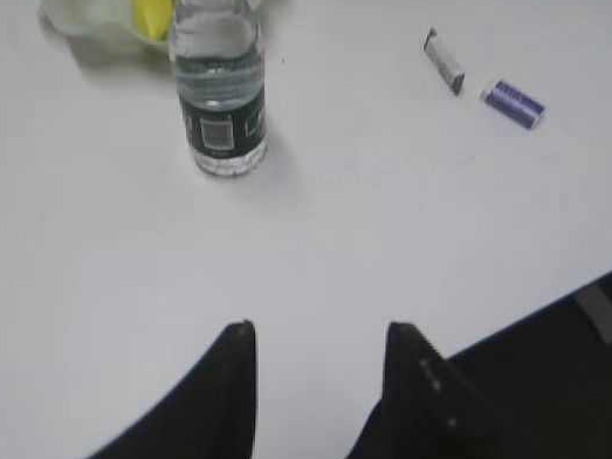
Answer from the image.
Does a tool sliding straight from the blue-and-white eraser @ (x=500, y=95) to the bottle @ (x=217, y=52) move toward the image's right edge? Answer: no
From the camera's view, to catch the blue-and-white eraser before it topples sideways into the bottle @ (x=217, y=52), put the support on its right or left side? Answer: left
